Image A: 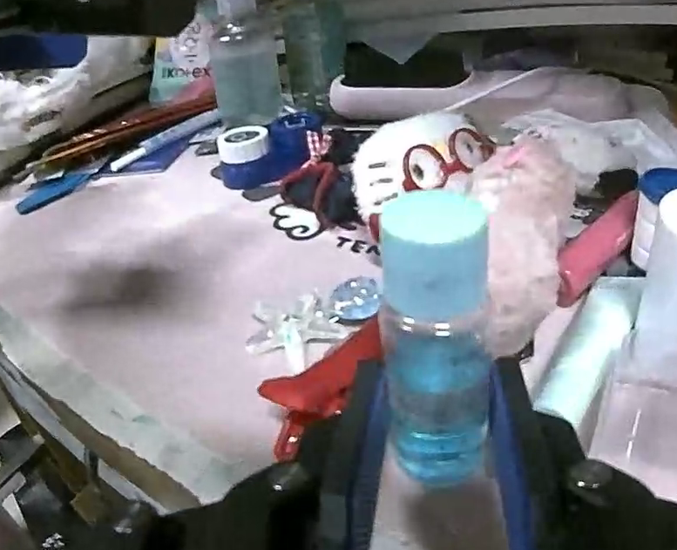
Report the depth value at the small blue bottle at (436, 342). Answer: about 0.10 m
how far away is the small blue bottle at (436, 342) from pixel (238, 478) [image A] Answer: about 0.08 m
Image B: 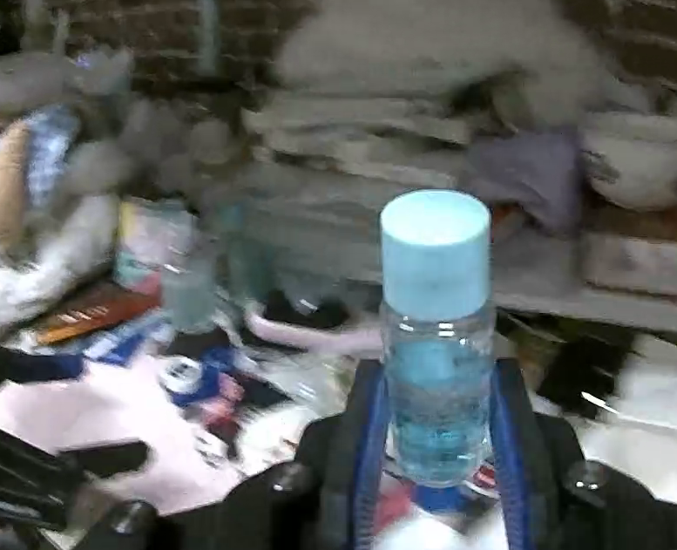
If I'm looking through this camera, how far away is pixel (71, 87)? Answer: about 0.73 m
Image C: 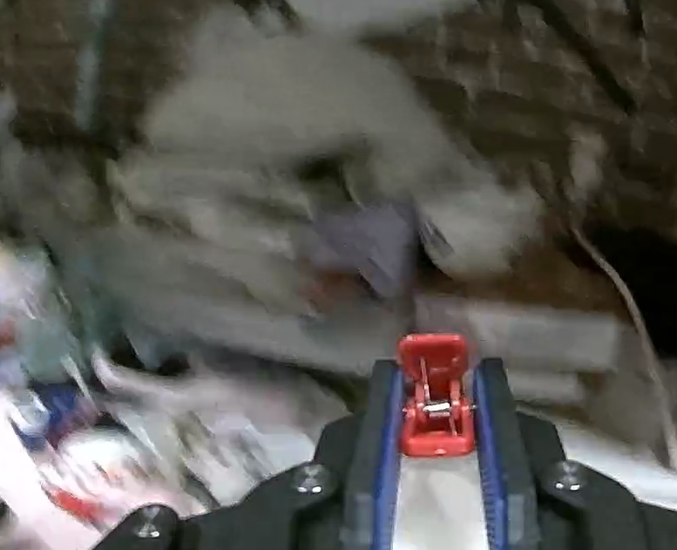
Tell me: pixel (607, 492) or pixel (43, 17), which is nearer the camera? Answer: pixel (607, 492)
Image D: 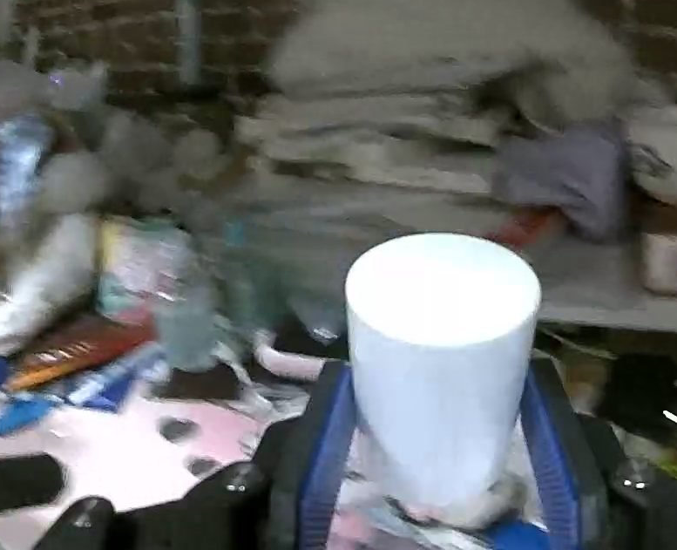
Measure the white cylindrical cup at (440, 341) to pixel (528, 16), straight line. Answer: about 0.46 m
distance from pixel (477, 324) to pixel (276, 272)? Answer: about 0.35 m
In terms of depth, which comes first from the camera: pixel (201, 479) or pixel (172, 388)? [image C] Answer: pixel (201, 479)
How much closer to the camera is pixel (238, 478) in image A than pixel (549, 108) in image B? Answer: 0.34 m
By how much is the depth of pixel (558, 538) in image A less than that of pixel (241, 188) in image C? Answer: 0.44 m
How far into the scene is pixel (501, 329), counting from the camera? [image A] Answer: about 0.13 m
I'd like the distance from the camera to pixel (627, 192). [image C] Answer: about 0.63 m
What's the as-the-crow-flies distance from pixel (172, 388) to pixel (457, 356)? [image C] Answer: about 0.38 m
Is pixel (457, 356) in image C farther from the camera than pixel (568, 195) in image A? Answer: no
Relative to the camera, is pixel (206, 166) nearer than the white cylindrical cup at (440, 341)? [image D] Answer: no
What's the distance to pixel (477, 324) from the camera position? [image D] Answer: about 0.09 m
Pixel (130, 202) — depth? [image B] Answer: about 0.53 m
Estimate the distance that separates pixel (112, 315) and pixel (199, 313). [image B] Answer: about 0.09 m
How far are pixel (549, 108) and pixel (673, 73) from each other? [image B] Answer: about 0.23 m
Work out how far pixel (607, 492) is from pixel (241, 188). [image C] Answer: about 0.47 m
